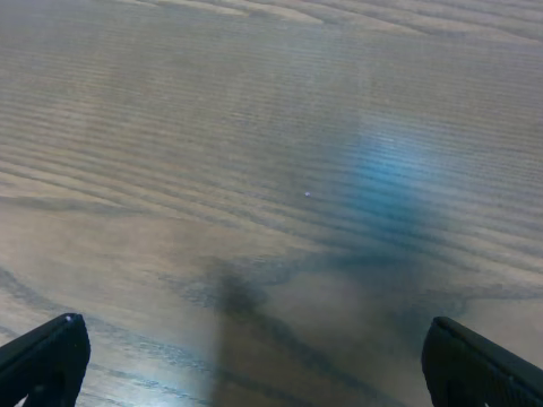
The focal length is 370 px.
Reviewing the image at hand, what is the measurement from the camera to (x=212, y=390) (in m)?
0.178

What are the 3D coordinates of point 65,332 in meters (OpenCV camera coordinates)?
(-0.049, 0.031, 0.085)

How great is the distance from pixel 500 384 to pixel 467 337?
13mm

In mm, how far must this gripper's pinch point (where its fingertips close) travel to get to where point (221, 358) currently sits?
101

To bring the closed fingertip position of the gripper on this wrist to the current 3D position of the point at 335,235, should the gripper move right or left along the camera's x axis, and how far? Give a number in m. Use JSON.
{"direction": "right", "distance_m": 0.042}

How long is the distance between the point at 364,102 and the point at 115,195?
174 mm

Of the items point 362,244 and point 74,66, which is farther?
point 74,66

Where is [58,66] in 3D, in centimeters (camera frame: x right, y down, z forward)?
(-16.5, -10.6, 27.4)

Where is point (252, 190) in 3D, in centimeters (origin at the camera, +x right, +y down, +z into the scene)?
(-1.2, -0.8, 22.4)

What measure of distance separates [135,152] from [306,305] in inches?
5.73

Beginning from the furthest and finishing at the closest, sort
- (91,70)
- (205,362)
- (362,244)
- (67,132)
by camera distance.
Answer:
(91,70) → (67,132) → (362,244) → (205,362)

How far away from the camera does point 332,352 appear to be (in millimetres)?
185

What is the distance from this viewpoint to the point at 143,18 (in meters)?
0.295

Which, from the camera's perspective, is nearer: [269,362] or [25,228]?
[269,362]

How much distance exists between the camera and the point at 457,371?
0.272 feet

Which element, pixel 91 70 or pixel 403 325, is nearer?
pixel 403 325

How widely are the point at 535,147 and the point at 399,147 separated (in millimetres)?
82

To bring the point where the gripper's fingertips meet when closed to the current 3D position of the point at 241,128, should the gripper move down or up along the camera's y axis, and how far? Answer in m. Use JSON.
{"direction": "up", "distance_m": 0.084}

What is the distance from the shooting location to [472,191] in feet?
0.726

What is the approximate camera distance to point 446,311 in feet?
0.631

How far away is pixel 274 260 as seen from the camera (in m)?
0.205

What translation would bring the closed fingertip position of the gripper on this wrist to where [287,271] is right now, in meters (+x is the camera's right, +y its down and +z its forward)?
(0.015, 0.004, 0.107)

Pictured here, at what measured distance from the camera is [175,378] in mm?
180

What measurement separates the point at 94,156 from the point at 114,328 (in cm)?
11.3

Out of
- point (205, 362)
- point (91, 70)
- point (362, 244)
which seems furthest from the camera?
point (91, 70)

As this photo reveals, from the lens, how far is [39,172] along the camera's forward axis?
23.2 centimetres

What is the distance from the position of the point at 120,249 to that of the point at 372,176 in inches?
6.15
